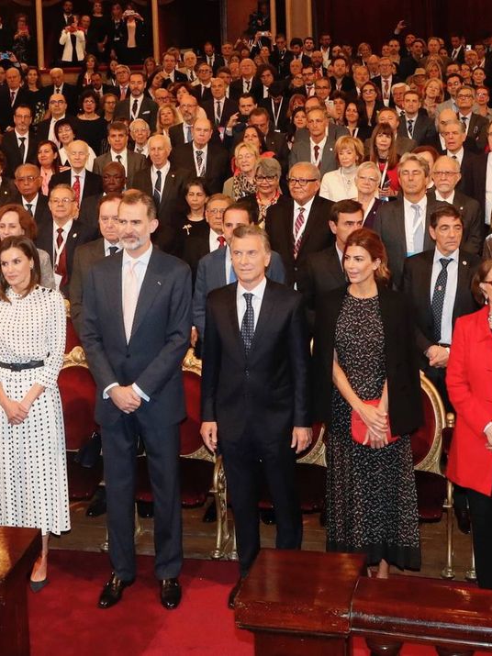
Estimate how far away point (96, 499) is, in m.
5.656
